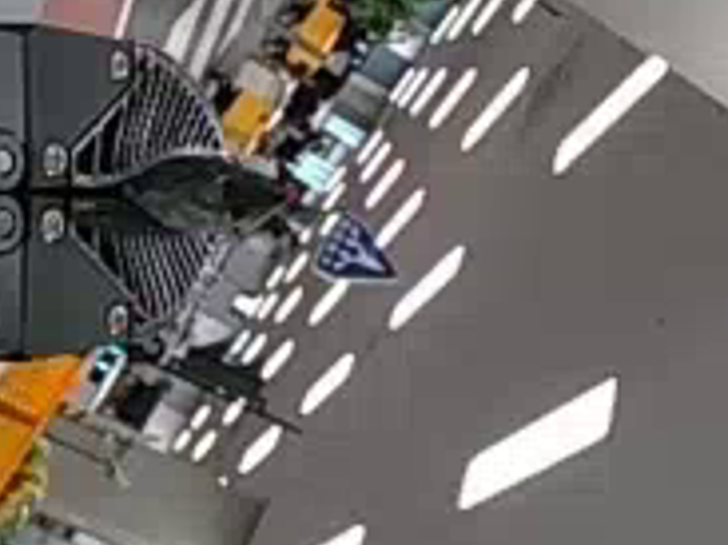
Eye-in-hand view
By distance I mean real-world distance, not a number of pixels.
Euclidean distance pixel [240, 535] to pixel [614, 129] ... 412.6 centimeters.
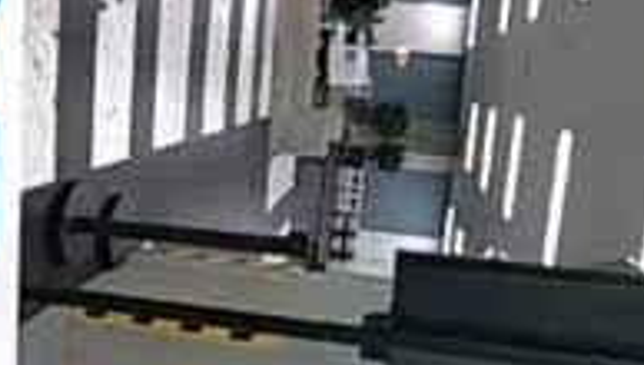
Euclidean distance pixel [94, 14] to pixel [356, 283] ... 159.0 centimeters.
